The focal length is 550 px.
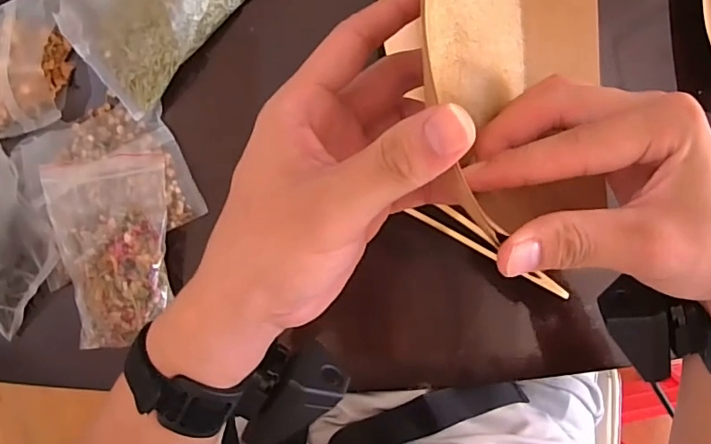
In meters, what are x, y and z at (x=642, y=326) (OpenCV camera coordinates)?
(0.131, 0.048, 0.225)

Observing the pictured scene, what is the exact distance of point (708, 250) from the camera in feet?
0.564

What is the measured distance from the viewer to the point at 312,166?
0.197 metres

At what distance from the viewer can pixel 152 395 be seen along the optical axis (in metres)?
0.223

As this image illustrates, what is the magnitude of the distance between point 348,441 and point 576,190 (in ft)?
0.811

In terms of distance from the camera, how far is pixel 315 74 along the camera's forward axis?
0.206m

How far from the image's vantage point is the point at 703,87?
1.368ft

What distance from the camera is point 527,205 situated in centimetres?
23.7

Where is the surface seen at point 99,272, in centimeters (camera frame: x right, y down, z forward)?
(-18.3, 3.5, 36.2)

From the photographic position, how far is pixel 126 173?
1.245 feet

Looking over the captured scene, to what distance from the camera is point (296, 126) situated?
0.200 m

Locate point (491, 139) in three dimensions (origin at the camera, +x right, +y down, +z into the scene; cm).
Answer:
(5.3, -3.2, 21.0)

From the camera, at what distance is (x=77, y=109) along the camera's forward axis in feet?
1.339
